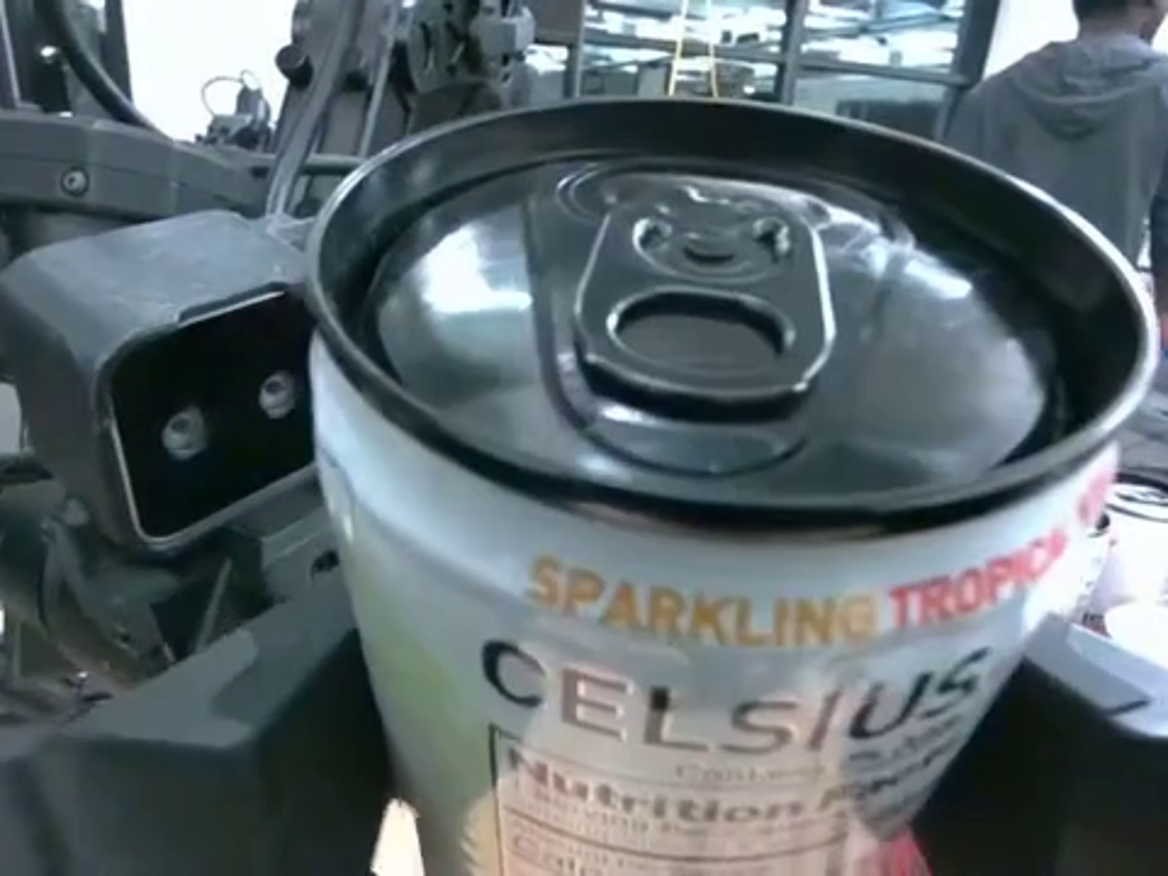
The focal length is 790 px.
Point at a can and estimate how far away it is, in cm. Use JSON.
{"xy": [726, 402], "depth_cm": 6.2}
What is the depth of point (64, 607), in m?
0.152
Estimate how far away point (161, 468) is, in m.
0.138
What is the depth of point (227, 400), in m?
0.144
